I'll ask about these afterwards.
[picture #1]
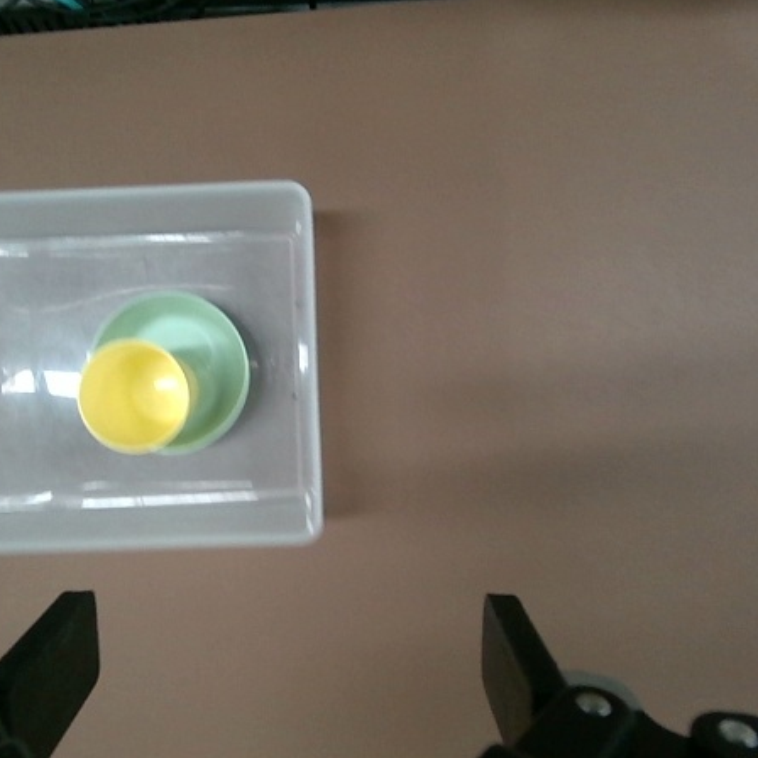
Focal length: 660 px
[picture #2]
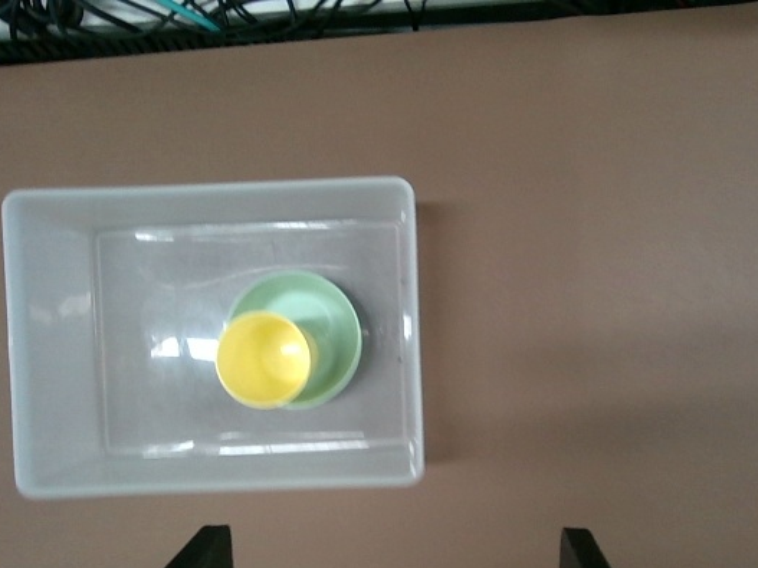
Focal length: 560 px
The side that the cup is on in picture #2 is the left.
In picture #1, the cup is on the left.
